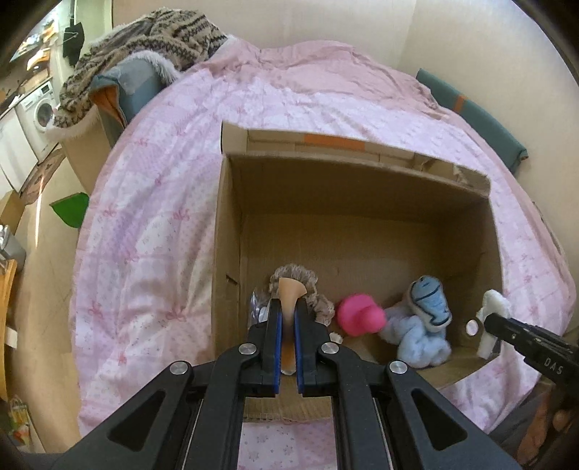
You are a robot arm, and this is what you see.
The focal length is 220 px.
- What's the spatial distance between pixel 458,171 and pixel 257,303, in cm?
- Roughly 31.2 centimetres in a straight line.
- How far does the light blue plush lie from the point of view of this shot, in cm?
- It's roughly 18.5 centimetres from the lens.
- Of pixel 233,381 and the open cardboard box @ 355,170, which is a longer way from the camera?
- The open cardboard box @ 355,170 is farther.
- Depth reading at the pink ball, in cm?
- Looks like 20.2 centimetres.
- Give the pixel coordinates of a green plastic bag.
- I can't answer that: there isn't a green plastic bag in the photo.
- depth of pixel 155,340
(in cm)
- Around 19.2 centimetres.
